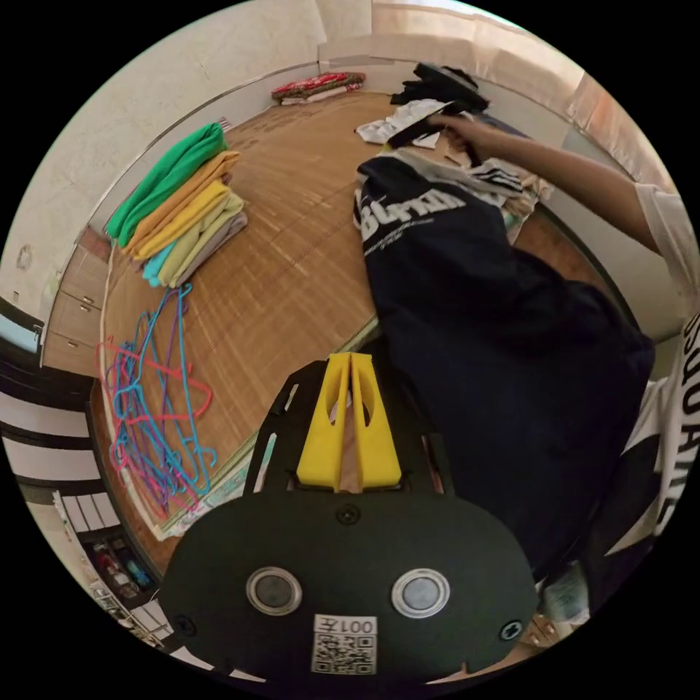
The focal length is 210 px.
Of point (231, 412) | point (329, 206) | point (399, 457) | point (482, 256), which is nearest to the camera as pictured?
point (399, 457)

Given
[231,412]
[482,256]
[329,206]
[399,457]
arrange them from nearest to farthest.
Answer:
[399,457]
[482,256]
[231,412]
[329,206]

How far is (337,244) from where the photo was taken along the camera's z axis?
1.052ft

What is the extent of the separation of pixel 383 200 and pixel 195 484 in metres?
0.603

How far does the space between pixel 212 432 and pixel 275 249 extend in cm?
34.5

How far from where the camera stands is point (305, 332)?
0.289 metres

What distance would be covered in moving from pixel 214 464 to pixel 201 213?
18.25 inches

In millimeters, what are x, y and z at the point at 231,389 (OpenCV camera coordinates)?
(-195, 55, 291)

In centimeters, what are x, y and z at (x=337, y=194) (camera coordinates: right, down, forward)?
(-3.4, -34.3, 36.2)

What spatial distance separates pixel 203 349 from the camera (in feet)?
1.043

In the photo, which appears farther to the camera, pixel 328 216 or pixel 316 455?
pixel 328 216

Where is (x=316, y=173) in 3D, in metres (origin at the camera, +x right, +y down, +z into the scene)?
(-0.097, -0.463, 0.401)

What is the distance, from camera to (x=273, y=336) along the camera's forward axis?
297 millimetres

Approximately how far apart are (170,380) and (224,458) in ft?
0.675

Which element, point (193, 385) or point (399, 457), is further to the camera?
point (193, 385)

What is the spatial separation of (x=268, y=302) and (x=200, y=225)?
25.8 cm

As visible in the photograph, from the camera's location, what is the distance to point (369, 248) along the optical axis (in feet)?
0.931

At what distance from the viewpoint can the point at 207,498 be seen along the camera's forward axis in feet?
0.851

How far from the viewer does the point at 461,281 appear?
0.731 ft

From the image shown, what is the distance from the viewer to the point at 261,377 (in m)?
0.285

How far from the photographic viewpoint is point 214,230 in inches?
13.31

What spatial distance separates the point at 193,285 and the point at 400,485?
1.727 feet

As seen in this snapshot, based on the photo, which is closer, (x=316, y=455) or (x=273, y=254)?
(x=316, y=455)
